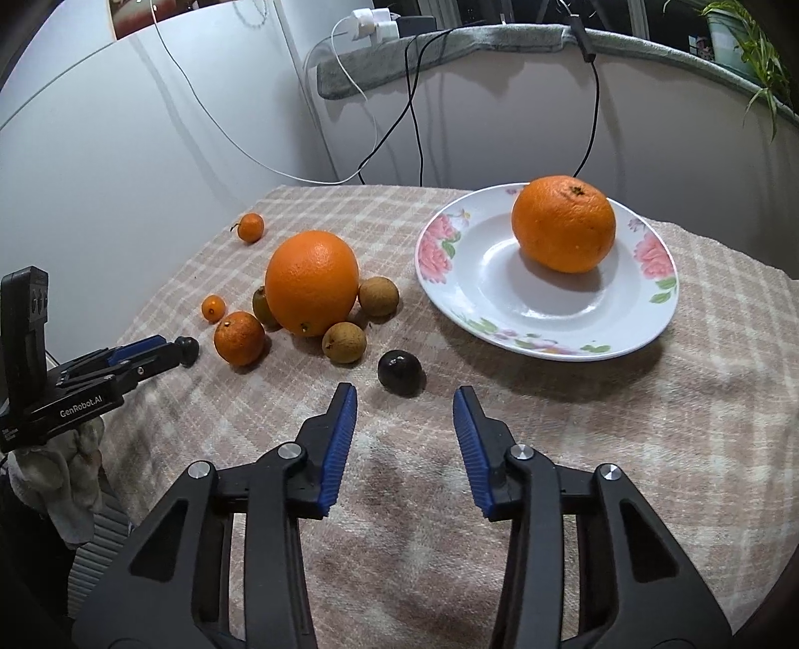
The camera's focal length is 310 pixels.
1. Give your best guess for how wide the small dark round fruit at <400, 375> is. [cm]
2.4 centimeters.
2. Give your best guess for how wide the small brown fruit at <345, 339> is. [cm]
2.7 centimeters.
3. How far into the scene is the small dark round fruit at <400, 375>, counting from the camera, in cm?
15.8 centimeters.
